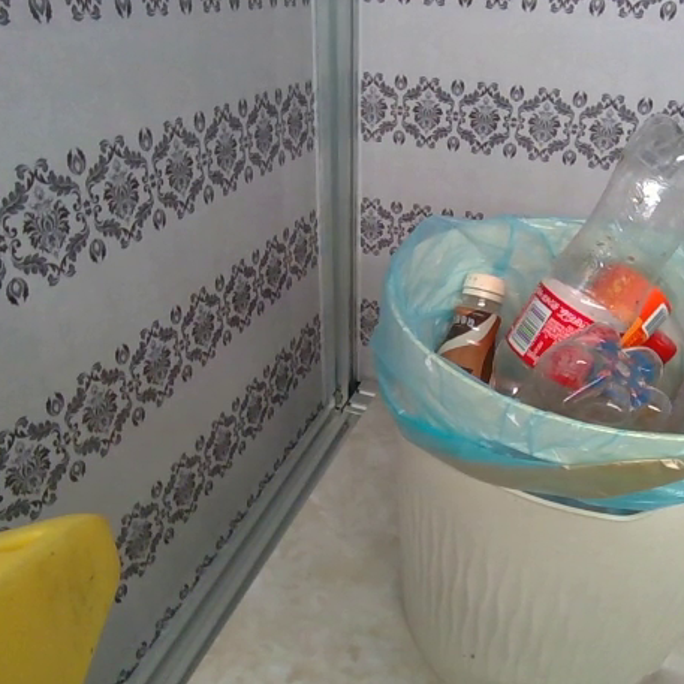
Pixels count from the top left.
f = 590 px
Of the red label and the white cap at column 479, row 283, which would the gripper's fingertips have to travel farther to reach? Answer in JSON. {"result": "white cap"}
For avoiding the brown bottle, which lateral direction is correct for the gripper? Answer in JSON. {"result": "left"}
